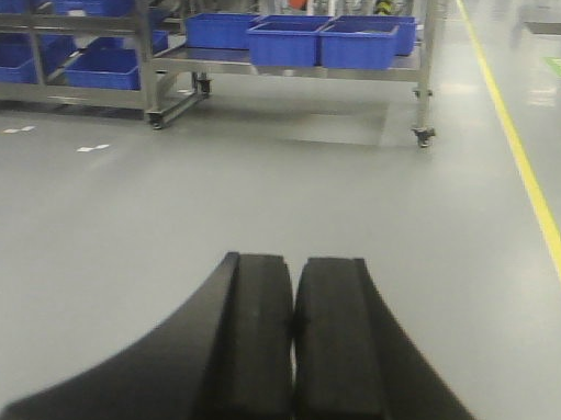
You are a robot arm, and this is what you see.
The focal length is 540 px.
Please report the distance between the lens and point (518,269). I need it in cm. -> 173.8cm.
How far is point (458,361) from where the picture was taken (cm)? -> 139.5cm.
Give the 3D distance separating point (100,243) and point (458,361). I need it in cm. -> 119.2cm.
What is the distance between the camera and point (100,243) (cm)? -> 187.8cm.
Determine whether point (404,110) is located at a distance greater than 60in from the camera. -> Yep.
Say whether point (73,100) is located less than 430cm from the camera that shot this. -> Yep.
